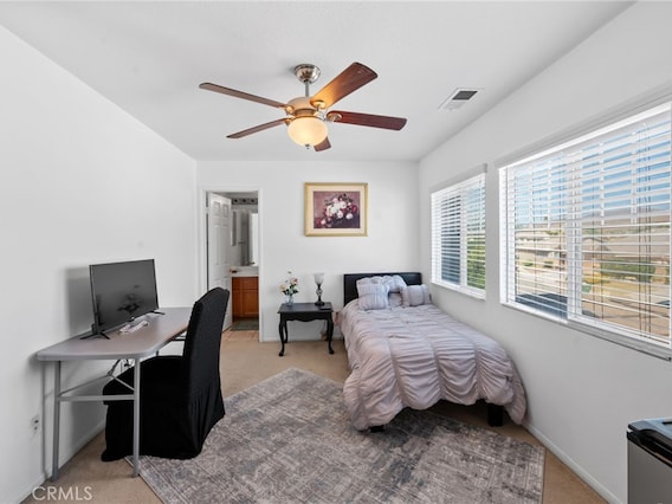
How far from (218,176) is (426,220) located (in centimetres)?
296

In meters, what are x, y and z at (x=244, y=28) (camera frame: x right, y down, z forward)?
(-0.49, -1.20, 1.64)

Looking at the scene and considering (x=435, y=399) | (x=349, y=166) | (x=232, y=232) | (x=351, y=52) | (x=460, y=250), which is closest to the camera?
(x=351, y=52)

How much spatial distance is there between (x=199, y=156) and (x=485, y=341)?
395 centimetres

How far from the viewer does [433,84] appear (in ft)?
7.39

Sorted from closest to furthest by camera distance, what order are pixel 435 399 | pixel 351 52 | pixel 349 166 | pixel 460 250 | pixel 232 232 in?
pixel 351 52, pixel 435 399, pixel 460 250, pixel 349 166, pixel 232 232

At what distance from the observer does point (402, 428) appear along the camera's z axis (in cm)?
232

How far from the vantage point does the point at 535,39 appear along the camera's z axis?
176 cm

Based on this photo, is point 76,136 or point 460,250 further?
point 460,250

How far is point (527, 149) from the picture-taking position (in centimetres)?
222

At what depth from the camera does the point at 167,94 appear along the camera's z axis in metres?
2.36

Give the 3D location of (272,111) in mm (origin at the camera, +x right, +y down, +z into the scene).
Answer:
(-559, -1240, 2695)

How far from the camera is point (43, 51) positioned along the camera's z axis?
1.82 meters

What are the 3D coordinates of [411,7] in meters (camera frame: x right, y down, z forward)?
(0.37, -1.20, 1.50)

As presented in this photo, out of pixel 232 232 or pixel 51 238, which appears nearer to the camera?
pixel 51 238

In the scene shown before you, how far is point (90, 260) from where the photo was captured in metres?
2.24

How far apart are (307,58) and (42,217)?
1885mm

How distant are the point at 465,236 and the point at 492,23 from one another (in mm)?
2052

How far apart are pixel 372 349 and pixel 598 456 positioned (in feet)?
4.60

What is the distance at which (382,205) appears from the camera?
445cm

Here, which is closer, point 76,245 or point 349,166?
point 76,245

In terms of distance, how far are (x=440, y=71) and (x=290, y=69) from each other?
1.01 m

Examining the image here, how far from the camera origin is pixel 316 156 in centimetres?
415
